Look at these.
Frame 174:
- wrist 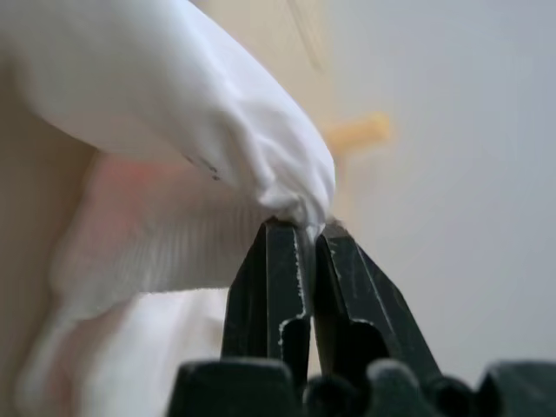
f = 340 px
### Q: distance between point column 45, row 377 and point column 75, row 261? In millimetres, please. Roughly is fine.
roughly 58 millimetres

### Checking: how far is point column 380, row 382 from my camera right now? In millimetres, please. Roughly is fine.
roughly 51 millimetres

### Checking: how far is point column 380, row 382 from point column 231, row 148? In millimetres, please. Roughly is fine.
roughly 54 millimetres

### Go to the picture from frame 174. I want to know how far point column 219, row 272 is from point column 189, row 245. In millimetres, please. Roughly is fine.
roughly 14 millimetres

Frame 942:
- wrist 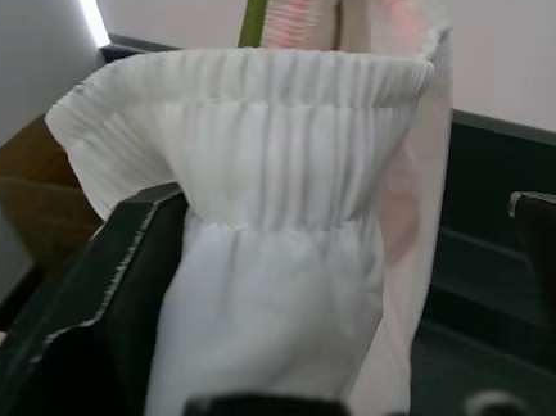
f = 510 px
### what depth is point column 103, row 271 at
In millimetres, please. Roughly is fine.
roughly 64 millimetres

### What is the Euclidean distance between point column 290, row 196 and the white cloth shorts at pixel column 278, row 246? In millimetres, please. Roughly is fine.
roughly 7 millimetres

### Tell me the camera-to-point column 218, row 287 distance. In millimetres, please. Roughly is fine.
roughly 71 millimetres

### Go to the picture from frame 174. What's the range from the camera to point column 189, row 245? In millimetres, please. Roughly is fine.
roughly 108 millimetres

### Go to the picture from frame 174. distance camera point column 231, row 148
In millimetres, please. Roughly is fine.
roughly 77 millimetres

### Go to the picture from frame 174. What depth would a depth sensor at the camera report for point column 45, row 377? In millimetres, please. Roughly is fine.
roughly 165 millimetres

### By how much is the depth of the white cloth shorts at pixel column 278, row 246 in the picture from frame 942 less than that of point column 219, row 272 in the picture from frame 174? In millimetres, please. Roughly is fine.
31 millimetres

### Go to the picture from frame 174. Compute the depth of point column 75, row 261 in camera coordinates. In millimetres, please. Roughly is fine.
roughly 167 millimetres

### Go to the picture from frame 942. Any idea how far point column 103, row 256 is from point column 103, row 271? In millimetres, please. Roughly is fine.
roughly 3 millimetres

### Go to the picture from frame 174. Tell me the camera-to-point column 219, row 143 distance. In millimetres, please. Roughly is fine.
roughly 77 millimetres

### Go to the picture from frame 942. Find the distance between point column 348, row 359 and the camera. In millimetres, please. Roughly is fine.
roughly 79 millimetres

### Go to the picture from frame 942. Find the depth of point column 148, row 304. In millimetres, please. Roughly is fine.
roughly 69 millimetres

